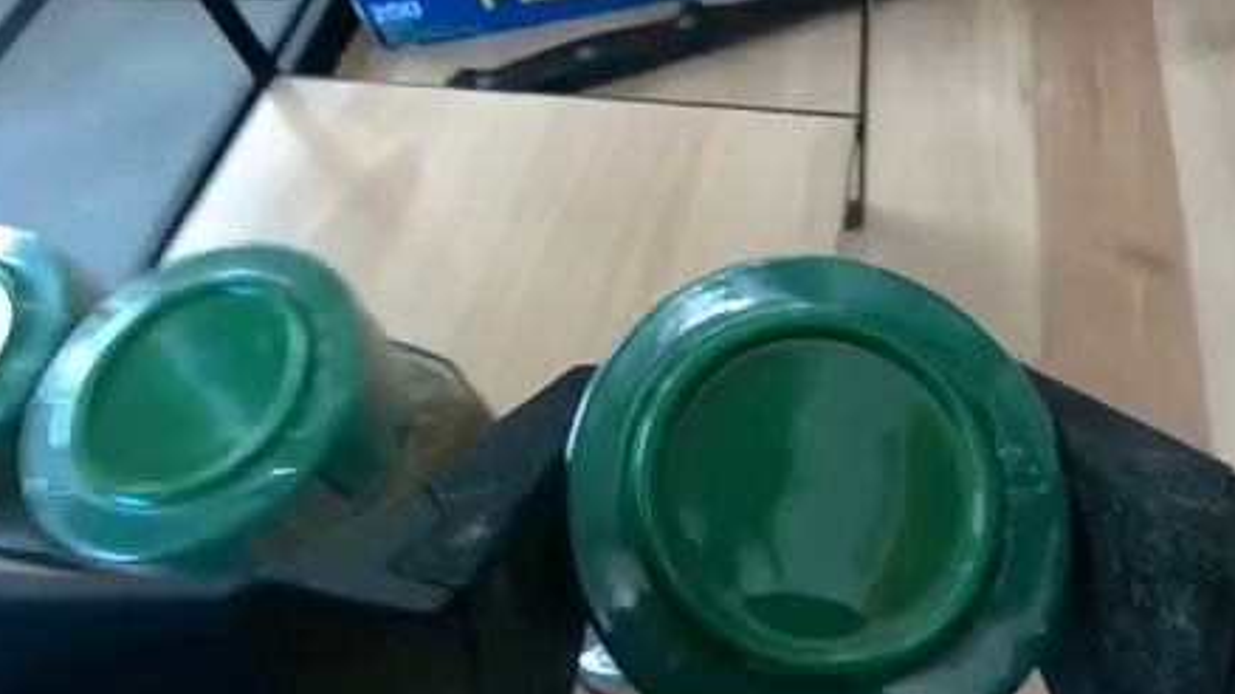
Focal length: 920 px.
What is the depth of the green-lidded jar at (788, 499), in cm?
8.0
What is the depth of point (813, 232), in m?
0.246
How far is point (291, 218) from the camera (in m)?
0.273
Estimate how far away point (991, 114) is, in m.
0.318
